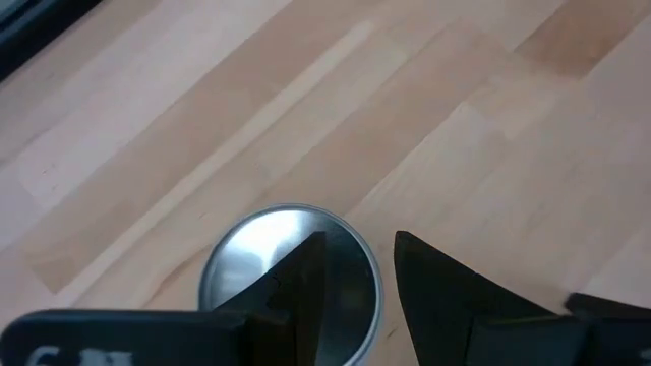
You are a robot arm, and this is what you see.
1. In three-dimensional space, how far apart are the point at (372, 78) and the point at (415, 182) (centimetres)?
I'd say 7.9 cm.
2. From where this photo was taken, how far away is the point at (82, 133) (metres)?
It's about 0.227 m away.
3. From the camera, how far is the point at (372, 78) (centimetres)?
The point at (372, 78) sits about 23.2 cm away.
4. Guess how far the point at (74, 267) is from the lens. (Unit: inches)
It's roughly 8.4 in from the lens.
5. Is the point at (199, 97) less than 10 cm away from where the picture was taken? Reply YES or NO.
NO
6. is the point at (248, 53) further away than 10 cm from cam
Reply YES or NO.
YES
